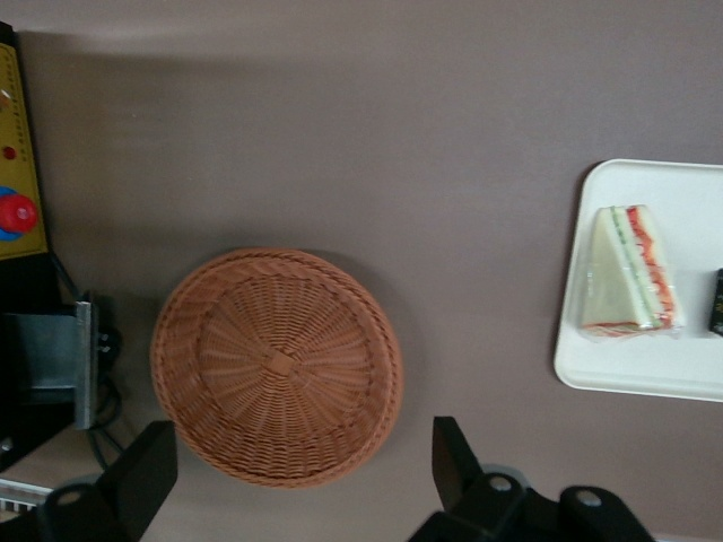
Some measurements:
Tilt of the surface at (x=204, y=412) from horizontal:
59°
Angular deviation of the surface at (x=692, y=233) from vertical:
90°
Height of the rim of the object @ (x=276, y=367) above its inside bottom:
5 cm
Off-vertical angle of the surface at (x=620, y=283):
1°
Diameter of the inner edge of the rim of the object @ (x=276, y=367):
27 cm
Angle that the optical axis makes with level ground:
78°
